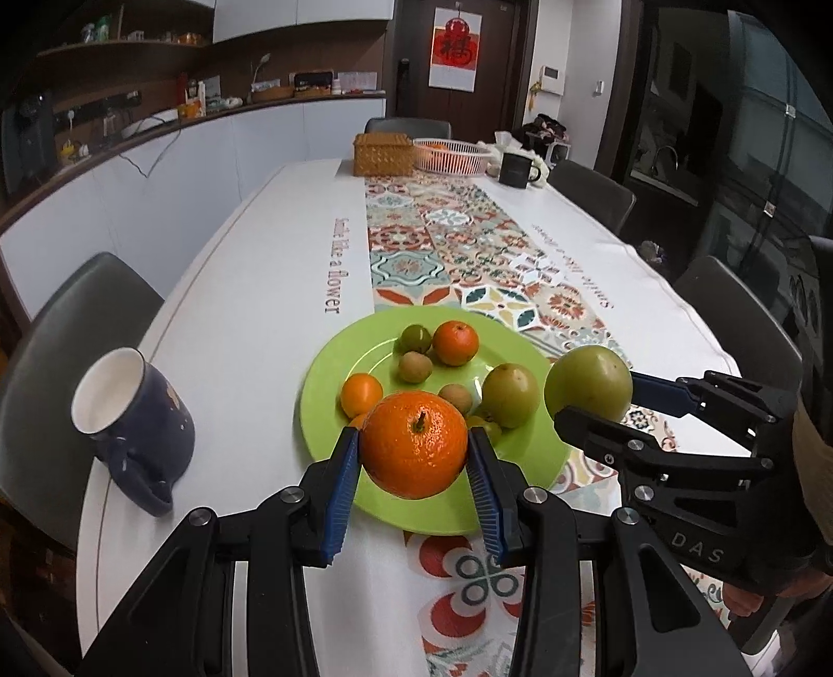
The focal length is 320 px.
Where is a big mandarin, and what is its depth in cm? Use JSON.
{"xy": [415, 438], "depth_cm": 10.2}
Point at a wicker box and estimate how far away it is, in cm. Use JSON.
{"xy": [380, 153], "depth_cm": 69.9}
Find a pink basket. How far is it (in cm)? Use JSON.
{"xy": [461, 158], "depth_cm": 74.9}
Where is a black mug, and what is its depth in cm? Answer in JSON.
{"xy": [151, 440], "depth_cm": 15.7}
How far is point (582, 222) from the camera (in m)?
0.659
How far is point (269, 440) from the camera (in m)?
0.227
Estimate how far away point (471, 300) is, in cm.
37.3
